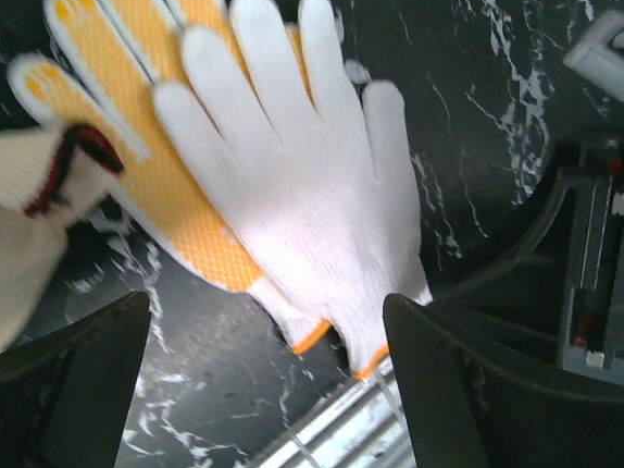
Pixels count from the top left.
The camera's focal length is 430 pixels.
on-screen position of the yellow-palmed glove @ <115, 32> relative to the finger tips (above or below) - above
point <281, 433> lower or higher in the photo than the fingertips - lower
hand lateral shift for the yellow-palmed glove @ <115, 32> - 7 cm to the left
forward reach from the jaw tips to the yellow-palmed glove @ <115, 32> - 13 cm
